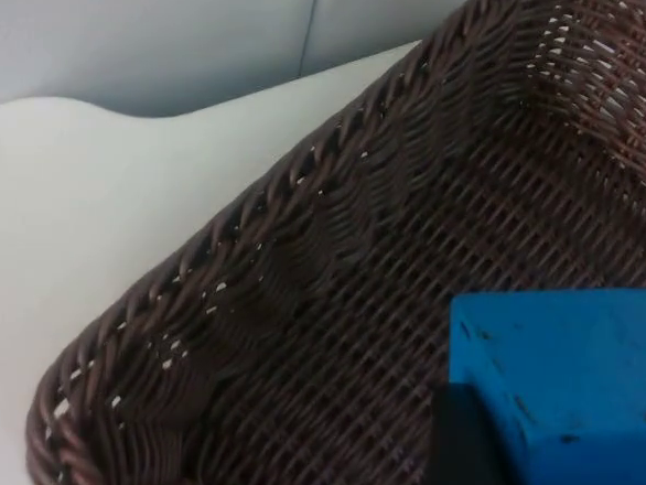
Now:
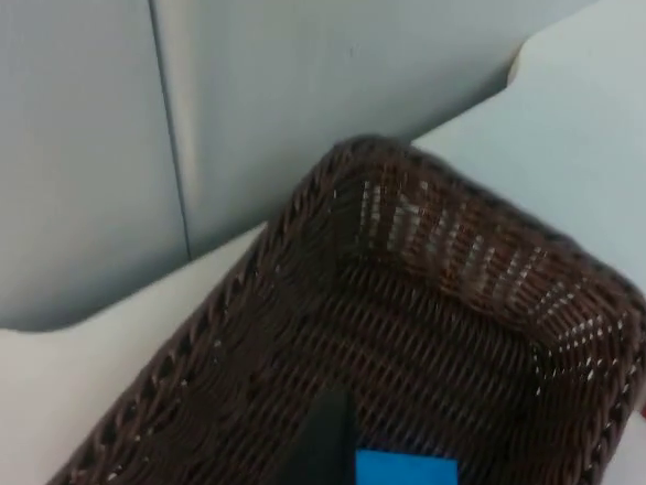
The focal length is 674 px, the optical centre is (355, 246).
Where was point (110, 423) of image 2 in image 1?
[236, 215]
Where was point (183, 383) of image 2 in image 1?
[320, 192]
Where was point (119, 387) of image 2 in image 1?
[220, 200]
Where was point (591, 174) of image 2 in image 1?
out of view
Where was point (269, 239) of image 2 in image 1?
[445, 39]
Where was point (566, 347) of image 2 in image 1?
out of view
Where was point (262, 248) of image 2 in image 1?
[436, 48]
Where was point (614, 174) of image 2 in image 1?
out of view
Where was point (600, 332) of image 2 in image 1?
out of view
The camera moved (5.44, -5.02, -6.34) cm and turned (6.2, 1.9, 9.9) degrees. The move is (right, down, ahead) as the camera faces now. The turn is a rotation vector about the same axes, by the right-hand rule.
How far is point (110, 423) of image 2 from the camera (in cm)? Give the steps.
Same point in image 1: (236, 215)
Lens distortion: small
With the camera's turn undone = (236, 215) rotated by (-6.2, -1.9, -9.9) degrees = (215, 311)
Parallax in y = 311 − 423 = -112 px
Pixels from centre = 311 − 246 = 65 px
Depth = (focal length × move down − pixels from centre × move ahead) ÷ parallax = (674 × (-5.02) − 65 × (-6.34)) ÷ (-112) = (-3383.48 − (-412.1)) ÷ (-112) = -2971.38 ÷ (-112) = 26.5 cm
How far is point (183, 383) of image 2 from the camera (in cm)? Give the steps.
Same point in image 1: (320, 192)
Lens distortion: small
With the camera's turn undone = (320, 192) rotated by (-6.2, -1.9, -9.9) degrees = (295, 273)
Parallax in x = 295 − 183 = 112 px
Pixels from centre = 295 − 355 = -60 px
Depth = (focal length × move right − pixels from centre × move ahead) ÷ parallax = (674 × 5.44 − (-60) × (-6.34)) ÷ 112 = (3666.56 − 380.4) ÷ 112 = 3286.16 ÷ 112 = 29.3 cm
